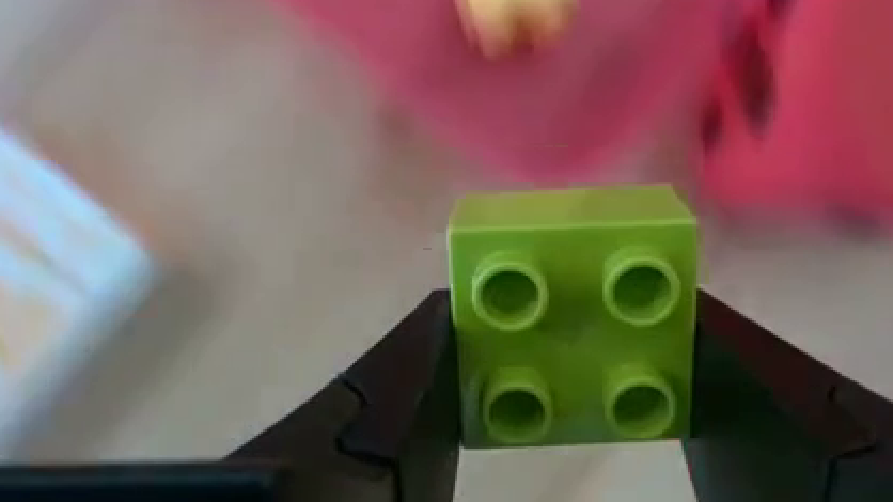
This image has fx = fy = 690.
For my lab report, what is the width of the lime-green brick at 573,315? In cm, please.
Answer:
3.1 cm.
